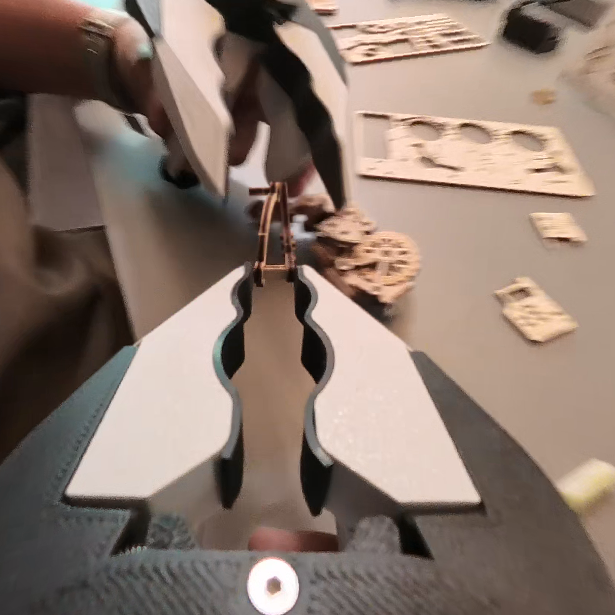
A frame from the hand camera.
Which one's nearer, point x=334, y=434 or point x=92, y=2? point x=334, y=434
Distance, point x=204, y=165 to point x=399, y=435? 4.2 inches
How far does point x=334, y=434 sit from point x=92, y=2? 23.5 inches
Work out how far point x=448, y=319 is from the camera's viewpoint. 9.1 inches
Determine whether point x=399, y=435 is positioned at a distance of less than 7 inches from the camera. yes
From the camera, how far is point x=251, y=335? 8.3 inches
